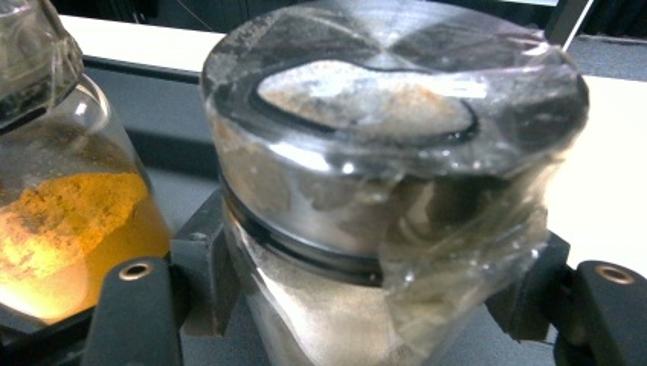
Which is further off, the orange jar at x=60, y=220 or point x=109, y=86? point x=109, y=86
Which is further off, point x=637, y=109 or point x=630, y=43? point x=630, y=43
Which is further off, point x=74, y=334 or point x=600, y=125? point x=600, y=125
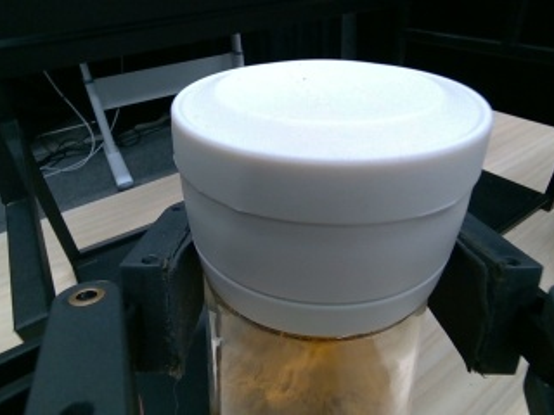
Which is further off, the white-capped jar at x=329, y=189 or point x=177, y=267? point x=177, y=267
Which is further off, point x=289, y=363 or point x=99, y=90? point x=99, y=90
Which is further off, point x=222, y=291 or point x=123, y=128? point x=123, y=128
